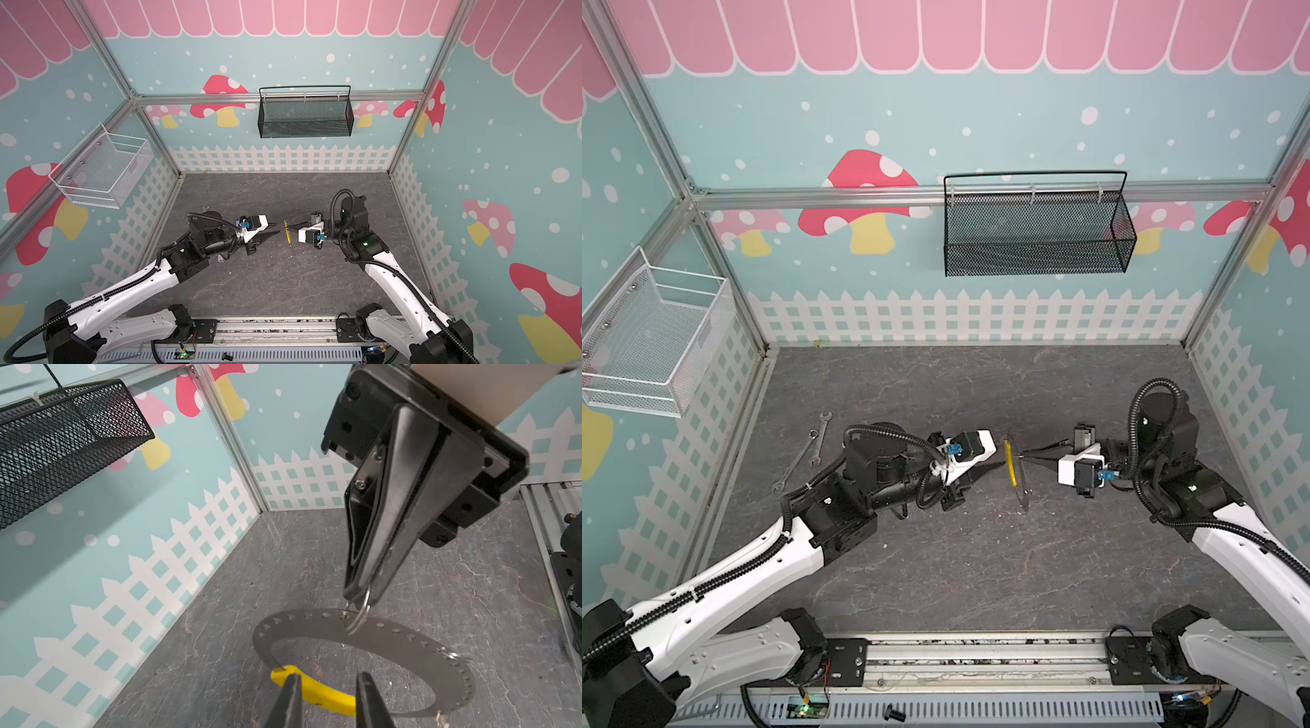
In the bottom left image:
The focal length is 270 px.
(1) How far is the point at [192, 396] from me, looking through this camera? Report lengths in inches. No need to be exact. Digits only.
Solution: 28
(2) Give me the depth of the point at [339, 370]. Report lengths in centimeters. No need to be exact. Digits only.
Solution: 57
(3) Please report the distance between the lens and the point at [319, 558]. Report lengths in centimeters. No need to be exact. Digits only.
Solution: 62
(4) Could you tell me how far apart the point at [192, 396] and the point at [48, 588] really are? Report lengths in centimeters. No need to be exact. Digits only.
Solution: 50
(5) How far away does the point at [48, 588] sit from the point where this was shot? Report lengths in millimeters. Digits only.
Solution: 512
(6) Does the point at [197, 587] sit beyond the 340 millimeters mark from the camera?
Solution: Yes.
